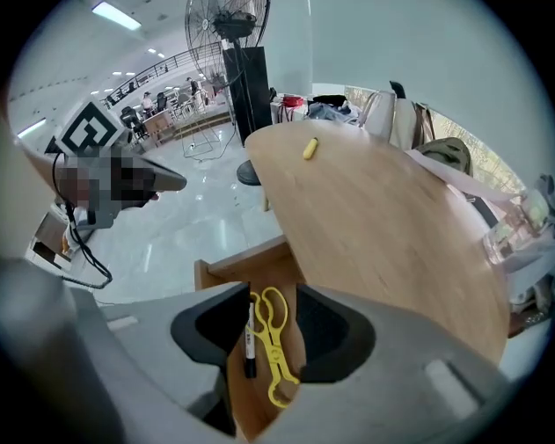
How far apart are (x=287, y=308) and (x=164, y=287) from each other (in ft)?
2.46

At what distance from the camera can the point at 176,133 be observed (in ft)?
7.23

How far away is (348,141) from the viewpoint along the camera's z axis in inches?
14.12

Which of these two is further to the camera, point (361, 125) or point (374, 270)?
point (361, 125)

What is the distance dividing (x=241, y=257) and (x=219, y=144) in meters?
1.92

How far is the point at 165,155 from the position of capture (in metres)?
1.75

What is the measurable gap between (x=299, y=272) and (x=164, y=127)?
13.801 ft

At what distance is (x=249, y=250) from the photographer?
0.741ft

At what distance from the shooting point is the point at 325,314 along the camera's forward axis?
0.225 ft

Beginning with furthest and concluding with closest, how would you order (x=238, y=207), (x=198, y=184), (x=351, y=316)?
(x=198, y=184)
(x=238, y=207)
(x=351, y=316)

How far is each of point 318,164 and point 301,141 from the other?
152mm

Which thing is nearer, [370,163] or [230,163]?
[370,163]

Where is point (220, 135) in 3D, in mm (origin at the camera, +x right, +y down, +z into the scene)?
(-931, -1420, 1840)

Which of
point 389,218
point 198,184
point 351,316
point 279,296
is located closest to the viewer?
point 351,316

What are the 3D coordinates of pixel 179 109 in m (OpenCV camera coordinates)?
(-2.693, -3.142, 2.454)

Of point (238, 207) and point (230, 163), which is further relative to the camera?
point (230, 163)

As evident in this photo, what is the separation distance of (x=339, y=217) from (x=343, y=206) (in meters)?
0.03

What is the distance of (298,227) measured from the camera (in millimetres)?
189

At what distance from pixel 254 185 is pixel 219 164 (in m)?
0.58

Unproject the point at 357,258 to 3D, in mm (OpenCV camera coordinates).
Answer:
(102, 47, 153)

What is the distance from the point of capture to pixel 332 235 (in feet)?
0.58

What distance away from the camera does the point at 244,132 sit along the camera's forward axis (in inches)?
51.75

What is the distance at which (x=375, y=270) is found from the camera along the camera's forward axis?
14.1 centimetres
